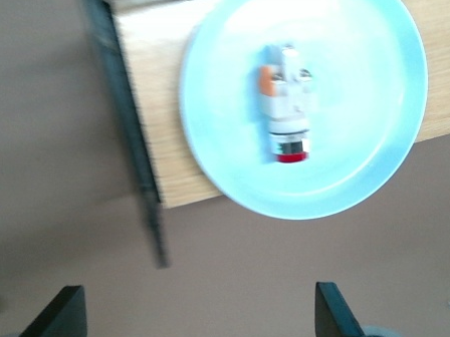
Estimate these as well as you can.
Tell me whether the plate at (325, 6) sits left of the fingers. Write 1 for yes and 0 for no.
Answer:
0
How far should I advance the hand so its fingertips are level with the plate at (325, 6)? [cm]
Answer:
approximately 12.9 centimetres
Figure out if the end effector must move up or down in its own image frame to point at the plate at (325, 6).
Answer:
up
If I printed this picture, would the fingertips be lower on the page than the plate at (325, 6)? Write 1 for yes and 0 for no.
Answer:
1
